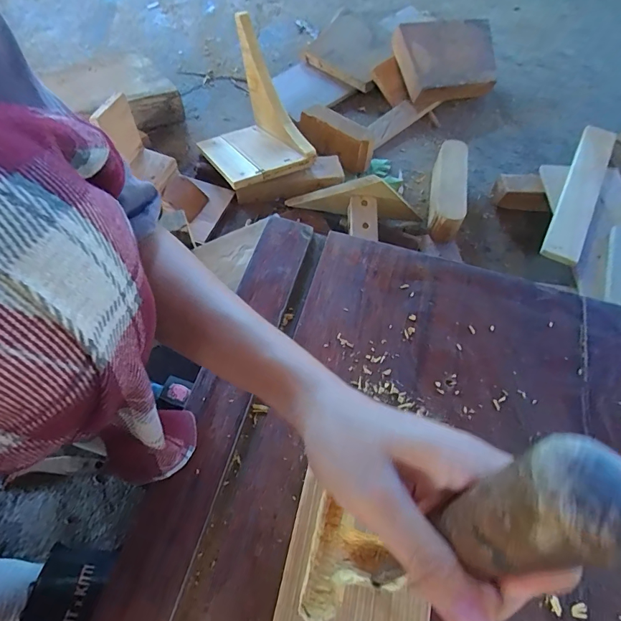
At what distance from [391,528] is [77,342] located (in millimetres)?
132

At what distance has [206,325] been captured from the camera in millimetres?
255

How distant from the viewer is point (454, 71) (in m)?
0.843

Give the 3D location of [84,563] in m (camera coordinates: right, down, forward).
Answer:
(-0.223, 0.250, 0.393)

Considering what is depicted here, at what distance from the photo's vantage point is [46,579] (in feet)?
1.215

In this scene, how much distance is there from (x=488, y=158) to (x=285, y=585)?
0.819 m

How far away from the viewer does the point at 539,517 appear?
10.5 cm

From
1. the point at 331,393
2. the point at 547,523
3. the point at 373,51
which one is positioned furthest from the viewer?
the point at 373,51

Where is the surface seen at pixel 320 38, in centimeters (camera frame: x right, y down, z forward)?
(2.4, -67.4, 98.9)

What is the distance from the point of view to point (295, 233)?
0.460 m

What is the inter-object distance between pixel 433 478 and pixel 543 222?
0.684m

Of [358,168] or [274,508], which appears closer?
[274,508]

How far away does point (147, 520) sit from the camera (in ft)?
1.058

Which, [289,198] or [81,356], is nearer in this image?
[81,356]

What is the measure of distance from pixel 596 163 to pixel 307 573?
2.582ft

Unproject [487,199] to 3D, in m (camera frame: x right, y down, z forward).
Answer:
(0.335, -0.210, 0.756)

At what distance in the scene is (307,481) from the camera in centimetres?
31.3

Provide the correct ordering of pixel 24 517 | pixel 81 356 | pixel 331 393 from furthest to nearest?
pixel 24 517
pixel 331 393
pixel 81 356

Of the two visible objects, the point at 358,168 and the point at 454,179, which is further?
the point at 358,168

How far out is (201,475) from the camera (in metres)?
0.335

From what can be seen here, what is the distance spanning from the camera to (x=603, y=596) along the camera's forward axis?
0.308m

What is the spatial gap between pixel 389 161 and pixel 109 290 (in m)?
0.744

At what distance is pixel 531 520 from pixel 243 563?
0.268 m
